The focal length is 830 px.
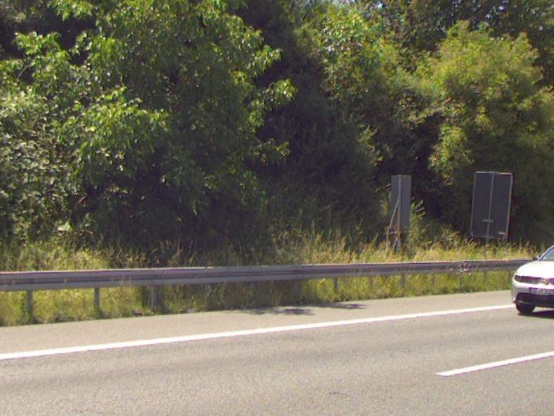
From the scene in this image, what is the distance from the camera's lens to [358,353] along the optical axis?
33.5ft

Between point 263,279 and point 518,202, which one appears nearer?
point 263,279

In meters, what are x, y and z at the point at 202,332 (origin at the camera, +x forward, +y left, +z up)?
(11.89, 1.09, -1.73)

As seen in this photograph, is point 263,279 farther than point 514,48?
No

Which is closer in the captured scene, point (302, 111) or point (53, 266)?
point (53, 266)

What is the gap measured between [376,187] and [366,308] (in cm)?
1389

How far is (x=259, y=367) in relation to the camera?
29.7 feet

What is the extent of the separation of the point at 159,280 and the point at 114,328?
3.13 metres

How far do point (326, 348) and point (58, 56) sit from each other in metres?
13.4

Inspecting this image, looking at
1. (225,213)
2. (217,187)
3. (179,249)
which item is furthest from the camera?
(225,213)

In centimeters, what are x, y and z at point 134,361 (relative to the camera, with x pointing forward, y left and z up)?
(915, 160, -165)

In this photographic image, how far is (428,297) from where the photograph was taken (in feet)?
63.6

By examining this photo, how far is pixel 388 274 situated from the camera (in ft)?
69.8

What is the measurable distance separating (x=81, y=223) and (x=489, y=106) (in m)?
17.8

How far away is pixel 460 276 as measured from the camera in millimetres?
23109

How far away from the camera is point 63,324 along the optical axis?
41.3 feet

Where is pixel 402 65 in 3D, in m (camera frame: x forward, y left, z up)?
(32.73, -4.77, 5.24)

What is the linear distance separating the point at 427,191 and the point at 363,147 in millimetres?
5297

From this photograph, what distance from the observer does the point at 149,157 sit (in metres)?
18.4

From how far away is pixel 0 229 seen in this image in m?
17.1

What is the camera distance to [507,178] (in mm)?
27087

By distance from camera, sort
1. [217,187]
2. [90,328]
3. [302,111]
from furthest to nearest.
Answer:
[302,111] > [217,187] > [90,328]

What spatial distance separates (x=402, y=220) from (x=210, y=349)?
47.3 feet
